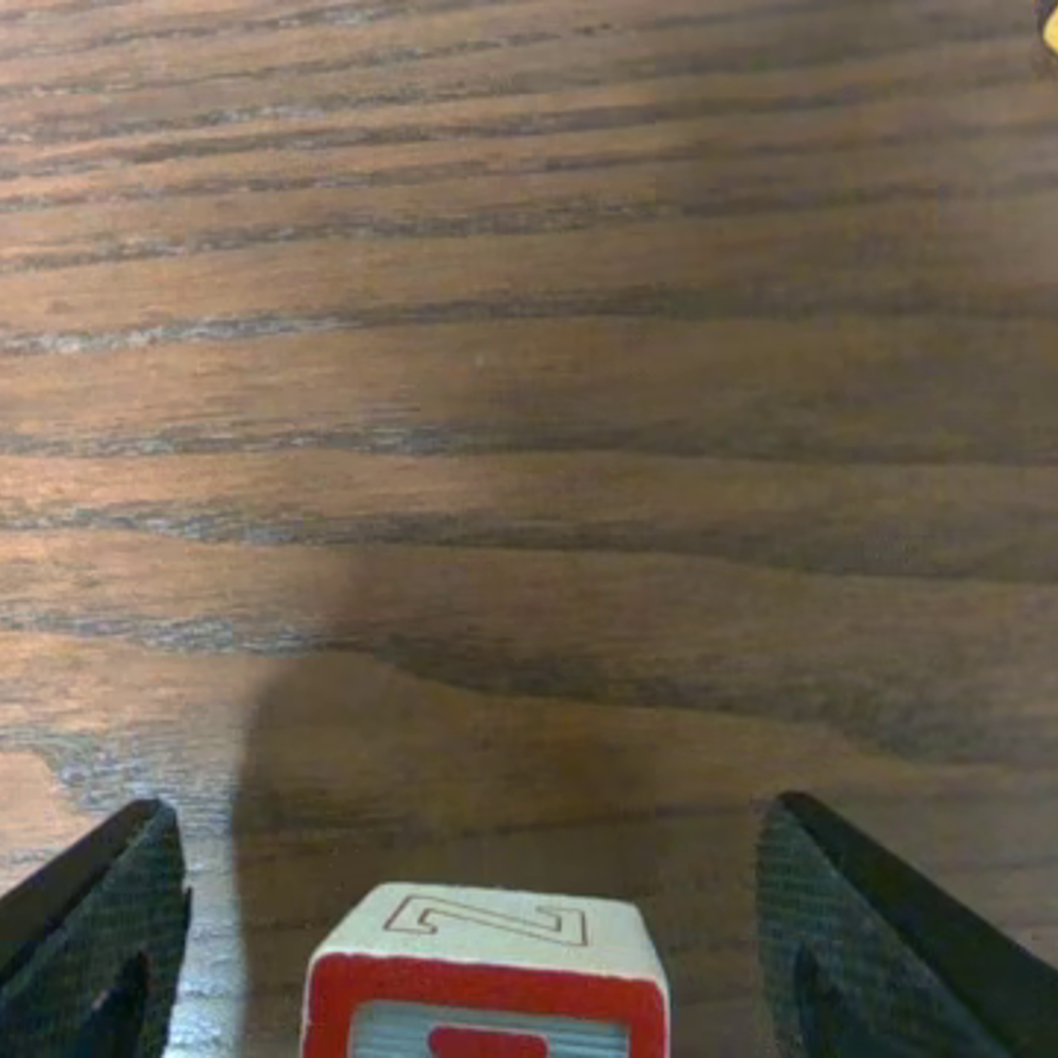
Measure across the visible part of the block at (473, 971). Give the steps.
True span ≈ 2.9 cm
Opposite edges: (310, 971), (662, 971)
Apparent span = 662 - 310 = 352 px
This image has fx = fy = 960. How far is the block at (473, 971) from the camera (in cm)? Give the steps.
Distance = focal length · true span / apparent span = 960 · 2.9 / 352 = 7.9 cm
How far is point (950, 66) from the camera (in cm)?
12.0
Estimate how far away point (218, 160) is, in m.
0.128
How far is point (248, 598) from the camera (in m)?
0.116
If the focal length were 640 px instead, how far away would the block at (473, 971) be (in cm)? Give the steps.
Distance = focal length · true span / apparent span = 640 · 2.9 / 352 = 5.3 cm
